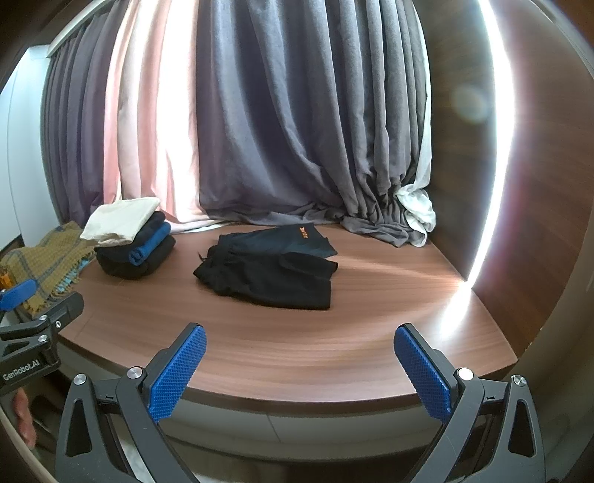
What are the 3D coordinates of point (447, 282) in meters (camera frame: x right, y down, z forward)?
(0.361, 0.063, 0.471)

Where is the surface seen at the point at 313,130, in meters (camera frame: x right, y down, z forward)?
(0.042, -0.367, 0.603)

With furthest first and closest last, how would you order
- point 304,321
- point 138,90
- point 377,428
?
point 138,90 → point 304,321 → point 377,428

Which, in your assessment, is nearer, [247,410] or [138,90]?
[247,410]

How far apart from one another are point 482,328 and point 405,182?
478 mm

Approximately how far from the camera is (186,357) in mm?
85

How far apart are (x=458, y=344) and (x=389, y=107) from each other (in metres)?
0.561

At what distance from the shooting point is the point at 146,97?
20.56 inches

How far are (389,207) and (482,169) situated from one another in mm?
330

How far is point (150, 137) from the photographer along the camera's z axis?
0.611 m

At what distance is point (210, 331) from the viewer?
0.369 meters

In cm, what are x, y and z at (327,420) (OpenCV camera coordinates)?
(4.1, 23.3, 26.4)

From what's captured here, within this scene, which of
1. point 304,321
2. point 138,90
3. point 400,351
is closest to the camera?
point 400,351

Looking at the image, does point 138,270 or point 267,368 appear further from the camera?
point 138,270

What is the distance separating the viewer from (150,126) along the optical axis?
23.26 inches

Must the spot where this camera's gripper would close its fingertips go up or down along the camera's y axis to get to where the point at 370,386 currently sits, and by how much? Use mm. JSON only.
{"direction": "down", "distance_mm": 146}

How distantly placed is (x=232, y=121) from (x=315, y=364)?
2.102 feet

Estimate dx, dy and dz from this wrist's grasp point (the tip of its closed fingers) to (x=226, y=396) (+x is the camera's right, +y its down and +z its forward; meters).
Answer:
(-0.101, 0.158, 0.135)

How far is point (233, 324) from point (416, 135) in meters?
0.653

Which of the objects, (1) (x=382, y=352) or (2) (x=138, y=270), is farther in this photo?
(2) (x=138, y=270)

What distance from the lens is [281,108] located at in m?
0.547

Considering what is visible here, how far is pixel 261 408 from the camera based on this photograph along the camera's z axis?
26.4 cm

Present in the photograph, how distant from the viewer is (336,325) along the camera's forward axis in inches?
15.13

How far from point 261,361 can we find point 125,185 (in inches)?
30.14

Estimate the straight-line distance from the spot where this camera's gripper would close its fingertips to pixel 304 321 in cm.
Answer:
27.7

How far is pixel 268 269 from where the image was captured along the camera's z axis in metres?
0.521

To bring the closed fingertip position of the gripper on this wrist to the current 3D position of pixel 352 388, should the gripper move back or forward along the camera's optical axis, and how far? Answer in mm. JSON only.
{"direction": "forward", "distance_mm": 146}
